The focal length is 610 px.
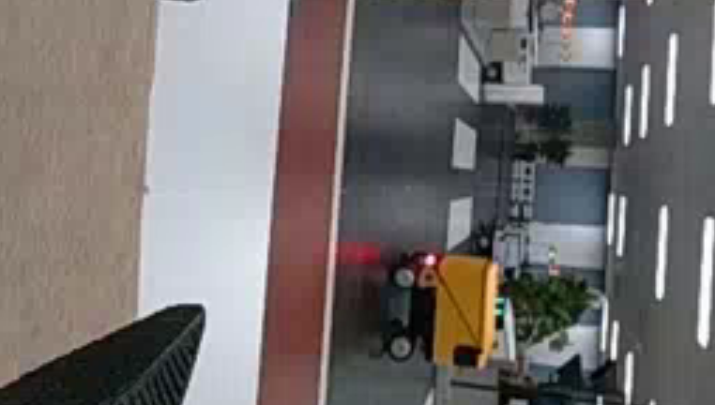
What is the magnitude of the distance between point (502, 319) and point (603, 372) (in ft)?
4.591

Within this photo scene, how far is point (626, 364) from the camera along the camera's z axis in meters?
10.291

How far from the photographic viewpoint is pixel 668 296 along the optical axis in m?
7.386

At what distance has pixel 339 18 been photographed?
3080mm

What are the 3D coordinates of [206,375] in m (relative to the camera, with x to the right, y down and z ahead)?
(-0.113, 0.133, 0.506)

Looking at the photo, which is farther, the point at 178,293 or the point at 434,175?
the point at 434,175

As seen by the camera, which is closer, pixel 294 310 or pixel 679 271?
pixel 294 310

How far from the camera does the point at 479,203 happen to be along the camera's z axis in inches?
359.96

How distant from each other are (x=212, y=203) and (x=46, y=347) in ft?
0.595

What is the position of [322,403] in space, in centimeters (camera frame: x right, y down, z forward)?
(-16.7, 104.7, 335.5)

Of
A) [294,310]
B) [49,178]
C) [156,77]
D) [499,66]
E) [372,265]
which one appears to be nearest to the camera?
[49,178]

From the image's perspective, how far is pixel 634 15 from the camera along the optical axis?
11074mm

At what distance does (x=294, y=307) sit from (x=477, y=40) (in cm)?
556.9

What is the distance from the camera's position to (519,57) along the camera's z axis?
8.549 metres

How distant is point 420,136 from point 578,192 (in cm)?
1024.4

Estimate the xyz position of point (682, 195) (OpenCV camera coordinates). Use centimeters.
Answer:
(393.8, -6.8, 695.4)

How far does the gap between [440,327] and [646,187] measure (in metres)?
6.617

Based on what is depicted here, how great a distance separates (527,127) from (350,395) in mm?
10944

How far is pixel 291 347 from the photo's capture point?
2915mm

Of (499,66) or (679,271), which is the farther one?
(499,66)

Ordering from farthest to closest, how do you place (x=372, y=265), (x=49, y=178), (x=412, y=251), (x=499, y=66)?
(x=499, y=66) → (x=412, y=251) → (x=372, y=265) → (x=49, y=178)

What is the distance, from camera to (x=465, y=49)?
707.4cm

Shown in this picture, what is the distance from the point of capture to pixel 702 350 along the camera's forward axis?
5.784m
